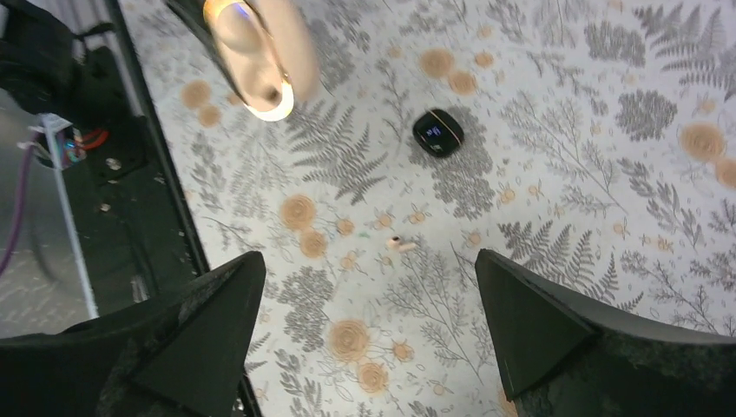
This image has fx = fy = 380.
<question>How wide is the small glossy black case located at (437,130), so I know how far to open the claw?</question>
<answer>Around 5.1 cm.</answer>
